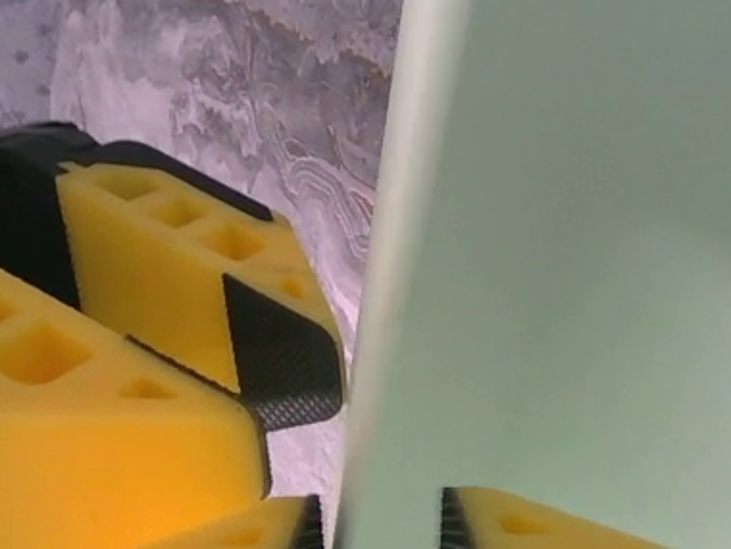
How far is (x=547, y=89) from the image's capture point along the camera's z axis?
15.8cm

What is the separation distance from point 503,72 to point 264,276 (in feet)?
0.267

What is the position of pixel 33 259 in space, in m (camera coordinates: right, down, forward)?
(-0.062, -0.003, 0.142)

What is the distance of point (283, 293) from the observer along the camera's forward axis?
119 mm

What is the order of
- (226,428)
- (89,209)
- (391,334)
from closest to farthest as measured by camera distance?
(226,428), (89,209), (391,334)

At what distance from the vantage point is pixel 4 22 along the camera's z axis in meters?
0.635

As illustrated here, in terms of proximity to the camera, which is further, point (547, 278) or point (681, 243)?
point (547, 278)

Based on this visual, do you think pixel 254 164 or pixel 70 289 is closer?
pixel 70 289

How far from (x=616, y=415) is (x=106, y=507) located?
3.88 inches

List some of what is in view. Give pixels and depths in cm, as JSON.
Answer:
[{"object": "paper", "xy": [718, 203], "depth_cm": 12.9}]

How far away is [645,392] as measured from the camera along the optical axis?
14.3cm

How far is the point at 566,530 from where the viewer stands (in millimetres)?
78

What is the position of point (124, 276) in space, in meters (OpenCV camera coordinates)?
(-0.042, 0.000, 0.132)

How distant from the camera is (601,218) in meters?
0.149

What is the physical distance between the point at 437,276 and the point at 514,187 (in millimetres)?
34

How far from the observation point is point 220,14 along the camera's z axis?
307mm

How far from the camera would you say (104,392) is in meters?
0.092
